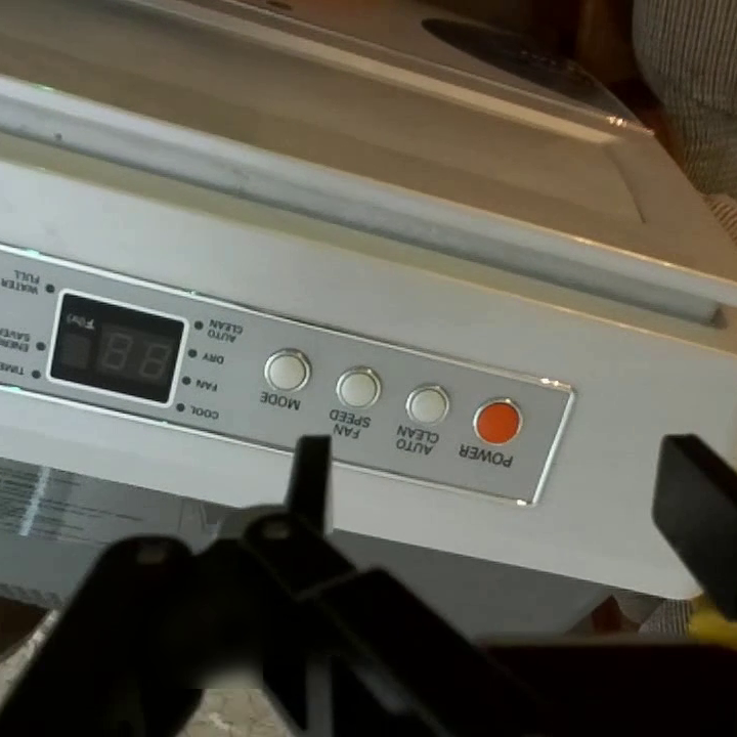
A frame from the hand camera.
Measured horizontally, which is nearer the right border of the photo: the orange-red power button at (x=500, y=413) or the small display at (x=117, y=341)? -> The orange-red power button.
If a scanner bar swept this photo starting at its right side, which would it pass over sooner, the small display at (x=117, y=341) or the orange-red power button at (x=500, y=413)? -> The orange-red power button.
